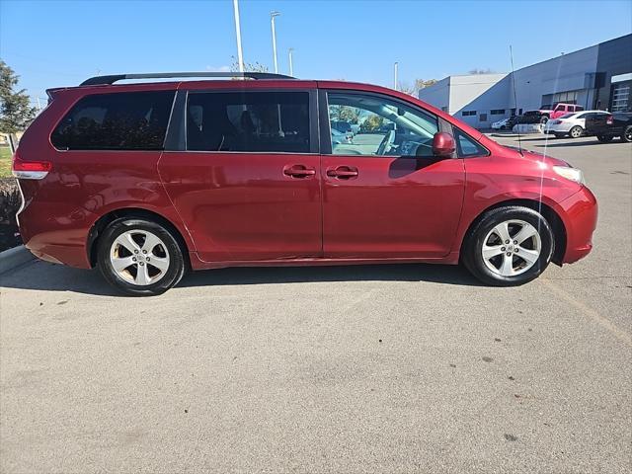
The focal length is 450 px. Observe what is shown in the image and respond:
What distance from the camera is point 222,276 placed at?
184 inches

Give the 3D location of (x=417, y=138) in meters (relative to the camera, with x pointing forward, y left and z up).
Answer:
(4.00, -0.90, 0.88)

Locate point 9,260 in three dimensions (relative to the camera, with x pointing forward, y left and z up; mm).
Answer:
(5047, 3451, -261)

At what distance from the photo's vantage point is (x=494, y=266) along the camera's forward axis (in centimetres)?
416

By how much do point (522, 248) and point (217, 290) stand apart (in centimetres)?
287

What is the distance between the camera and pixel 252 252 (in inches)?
162

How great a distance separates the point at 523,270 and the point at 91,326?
381 cm

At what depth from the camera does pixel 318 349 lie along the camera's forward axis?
320cm

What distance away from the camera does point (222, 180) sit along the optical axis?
12.8 ft

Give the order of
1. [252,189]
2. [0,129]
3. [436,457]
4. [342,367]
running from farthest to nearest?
1. [0,129]
2. [252,189]
3. [342,367]
4. [436,457]

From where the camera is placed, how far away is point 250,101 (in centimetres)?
393

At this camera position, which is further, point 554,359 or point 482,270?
point 482,270

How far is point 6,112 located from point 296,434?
32638 mm

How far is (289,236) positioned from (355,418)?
1.91 meters

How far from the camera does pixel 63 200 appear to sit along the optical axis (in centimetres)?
399

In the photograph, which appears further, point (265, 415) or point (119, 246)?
point (119, 246)

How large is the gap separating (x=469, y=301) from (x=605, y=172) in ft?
35.5

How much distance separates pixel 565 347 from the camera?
3.12m

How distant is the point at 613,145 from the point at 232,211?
23.4 m

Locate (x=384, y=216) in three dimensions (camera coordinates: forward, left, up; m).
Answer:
(3.97, -0.61, 0.18)

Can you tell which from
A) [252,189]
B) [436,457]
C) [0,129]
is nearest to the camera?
[436,457]

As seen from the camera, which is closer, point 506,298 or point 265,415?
point 265,415

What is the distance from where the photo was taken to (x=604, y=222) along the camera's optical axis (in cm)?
642
